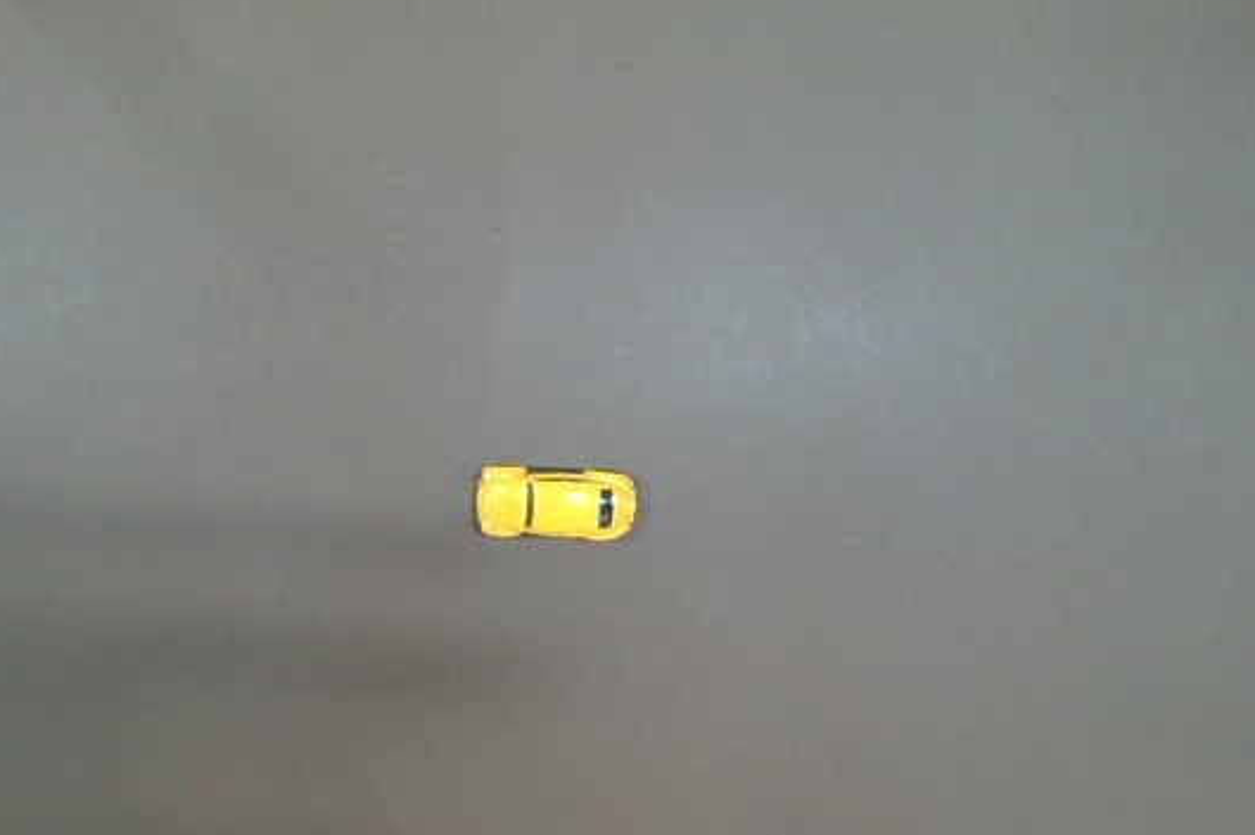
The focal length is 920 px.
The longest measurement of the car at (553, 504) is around 104 millimetres.
